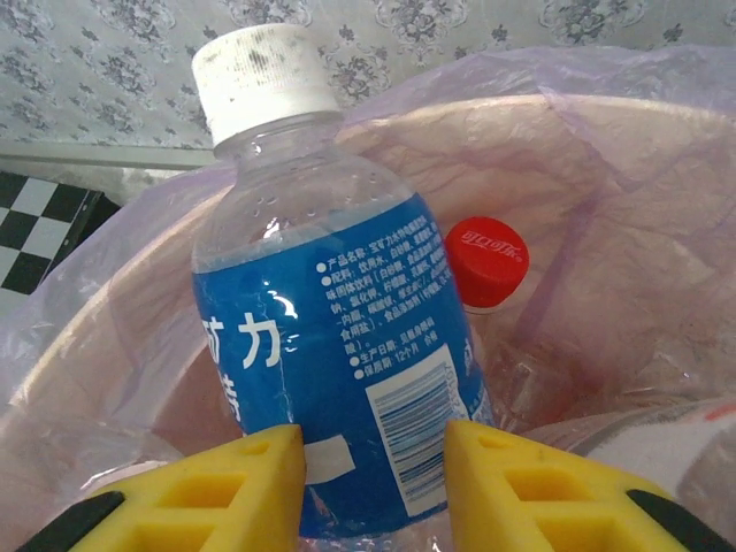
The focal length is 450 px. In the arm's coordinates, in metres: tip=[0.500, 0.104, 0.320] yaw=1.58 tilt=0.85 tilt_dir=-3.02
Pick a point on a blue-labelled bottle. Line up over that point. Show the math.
Blue-labelled bottle: pixel (328, 345)
Where the gripper would land: (374, 446)
Error right in the picture ≈ -0.007 m
Error up in the picture ≈ 0.018 m
Picture right, in the arm's axes = (cos(yaw), sin(yaw)) = (cos(1.58), sin(1.58)) = (-0.009, 1.000)
Picture up, in the arm's axes = (-sin(yaw), cos(yaw)) = (-1.000, -0.009)
Move = error right × picture right + error up × picture up = -0.007 × (-0.009, 1.000) + 0.018 × (-1.000, -0.009) = (-0.018, -0.007) m
Target = tip + move = (0.500, 0.104) + (-0.018, -0.007) = (0.482, 0.097) m
Distance to move = √((-0.018)² + (-0.007)²) = 0.019 m
Lined up to begin with (within 0.02 m)? 0.019 < 0.02, so yes
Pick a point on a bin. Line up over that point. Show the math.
Bin: pixel (598, 150)
Where the gripper would land: (374, 446)
Error right in the picture ≈ 0.063 m
Error up in the picture ≈ 0.074 m
Picture right, in the arm's axes = (cos(yaw), sin(yaw)) = (cos(1.58), sin(1.58)) = (-0.009, 1.000)
Picture up, in the arm's axes = (-sin(yaw), cos(yaw)) = (-1.000, -0.009)
Move = error right × picture right + error up × picture up = 0.063 × (-0.009, 1.000) + 0.074 × (-1.000, -0.009) = (-0.075, 0.062) m
Target = tip + move = (0.500, 0.104) + (-0.075, 0.062) = (0.425, 0.166) m
Distance to move = √((-0.075)² + 0.062²) = 0.097 m
Lined up to begin with (within 0.02 m)? 0.097 ≥ 0.02, so no
